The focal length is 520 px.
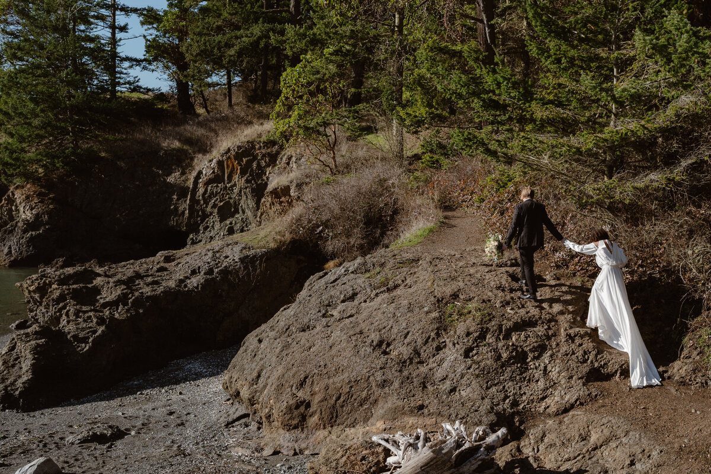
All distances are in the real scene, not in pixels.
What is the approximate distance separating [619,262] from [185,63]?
101ft

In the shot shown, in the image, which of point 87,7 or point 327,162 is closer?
point 327,162

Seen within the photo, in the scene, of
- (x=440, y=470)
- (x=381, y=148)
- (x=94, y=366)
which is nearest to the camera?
(x=440, y=470)

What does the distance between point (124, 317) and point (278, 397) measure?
17.8 ft

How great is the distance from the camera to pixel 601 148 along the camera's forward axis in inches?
326

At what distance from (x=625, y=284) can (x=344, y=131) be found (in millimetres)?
13433

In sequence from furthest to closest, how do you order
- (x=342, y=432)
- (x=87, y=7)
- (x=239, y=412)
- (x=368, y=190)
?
(x=87, y=7) → (x=368, y=190) → (x=239, y=412) → (x=342, y=432)

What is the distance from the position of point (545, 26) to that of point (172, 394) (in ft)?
30.7

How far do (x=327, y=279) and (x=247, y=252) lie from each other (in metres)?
4.21

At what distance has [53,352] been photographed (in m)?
10.5

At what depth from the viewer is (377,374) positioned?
7156mm

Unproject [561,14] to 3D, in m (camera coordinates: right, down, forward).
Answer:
(3.90, -4.20, 9.87)

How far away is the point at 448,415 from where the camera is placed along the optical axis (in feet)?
21.3

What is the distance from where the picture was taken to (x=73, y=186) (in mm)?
25484

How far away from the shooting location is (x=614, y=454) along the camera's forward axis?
17.7 ft

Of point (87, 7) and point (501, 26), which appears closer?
point (501, 26)

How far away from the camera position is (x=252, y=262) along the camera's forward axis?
1352 cm

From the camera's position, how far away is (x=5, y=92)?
26.1 m

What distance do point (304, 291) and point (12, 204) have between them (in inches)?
868

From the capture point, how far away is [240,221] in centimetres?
2188

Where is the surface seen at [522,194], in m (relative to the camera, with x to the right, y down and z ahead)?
(2.43, -0.63, 7.62)

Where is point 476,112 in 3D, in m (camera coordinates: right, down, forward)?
(2.22, -2.28, 9.56)

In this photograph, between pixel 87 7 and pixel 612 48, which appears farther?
pixel 87 7
